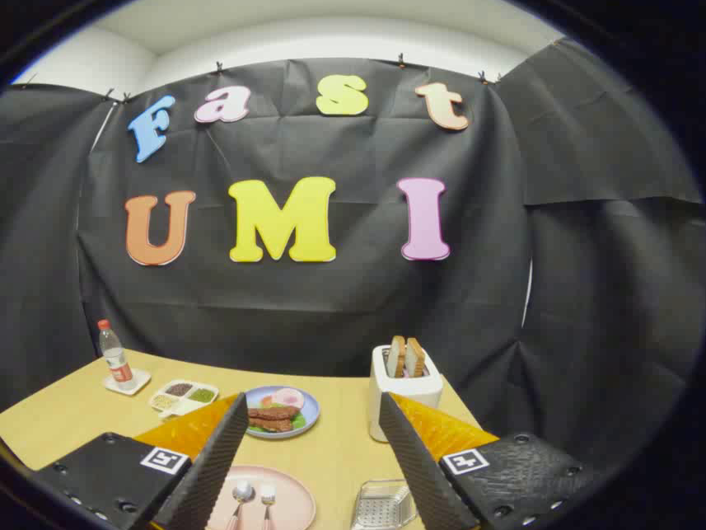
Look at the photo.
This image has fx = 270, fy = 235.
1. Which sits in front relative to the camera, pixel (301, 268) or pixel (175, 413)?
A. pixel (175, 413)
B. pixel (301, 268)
A
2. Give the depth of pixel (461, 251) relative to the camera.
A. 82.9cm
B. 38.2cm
A
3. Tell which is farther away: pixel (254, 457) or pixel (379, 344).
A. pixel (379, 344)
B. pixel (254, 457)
A
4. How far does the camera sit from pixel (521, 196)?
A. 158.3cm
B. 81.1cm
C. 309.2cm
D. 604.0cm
B
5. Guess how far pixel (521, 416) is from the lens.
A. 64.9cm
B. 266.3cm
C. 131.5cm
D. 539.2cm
A
